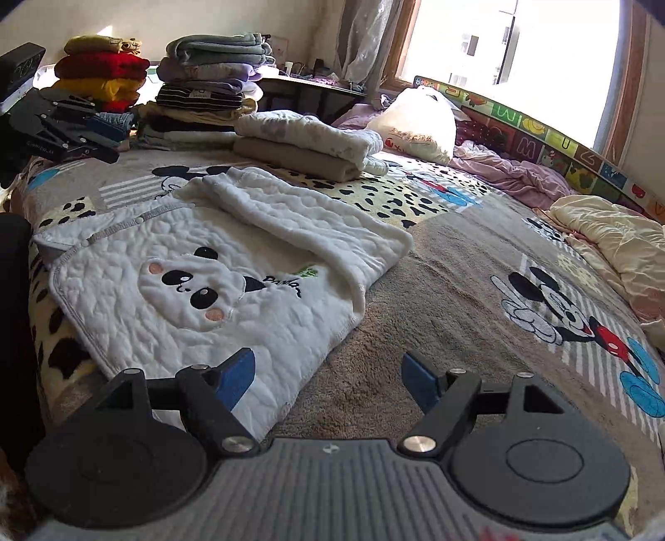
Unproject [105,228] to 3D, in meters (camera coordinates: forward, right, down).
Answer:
(0.253, -0.228, -0.053)

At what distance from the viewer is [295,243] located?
0.924 ft

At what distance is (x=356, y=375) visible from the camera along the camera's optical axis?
8.29 inches

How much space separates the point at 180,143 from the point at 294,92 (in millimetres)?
1793

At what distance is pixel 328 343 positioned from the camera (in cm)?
21.3

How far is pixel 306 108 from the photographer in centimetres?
208.9

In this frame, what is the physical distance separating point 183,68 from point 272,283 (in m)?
0.563

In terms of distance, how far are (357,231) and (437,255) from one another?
14.9cm

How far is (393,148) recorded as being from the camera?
3.661ft

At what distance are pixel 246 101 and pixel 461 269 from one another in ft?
1.802

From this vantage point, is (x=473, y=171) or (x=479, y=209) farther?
(x=473, y=171)

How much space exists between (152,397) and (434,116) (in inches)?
52.33

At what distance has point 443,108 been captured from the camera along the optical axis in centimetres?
111.2

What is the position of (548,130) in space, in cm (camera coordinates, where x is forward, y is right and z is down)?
(117.2, 114.6, -78.2)

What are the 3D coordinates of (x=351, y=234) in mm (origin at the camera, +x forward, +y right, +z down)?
(311, 24, -47)

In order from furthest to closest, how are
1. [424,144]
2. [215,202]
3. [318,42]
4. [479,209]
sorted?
[318,42] > [424,144] > [479,209] > [215,202]

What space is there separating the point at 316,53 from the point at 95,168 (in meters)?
2.189

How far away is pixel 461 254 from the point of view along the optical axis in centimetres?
43.2

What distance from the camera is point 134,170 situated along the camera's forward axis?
0.421 m

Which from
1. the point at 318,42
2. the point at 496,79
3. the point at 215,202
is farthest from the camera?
the point at 318,42

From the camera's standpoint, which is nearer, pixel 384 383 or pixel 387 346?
pixel 384 383

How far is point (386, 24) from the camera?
147.4cm

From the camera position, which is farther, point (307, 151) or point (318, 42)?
point (318, 42)
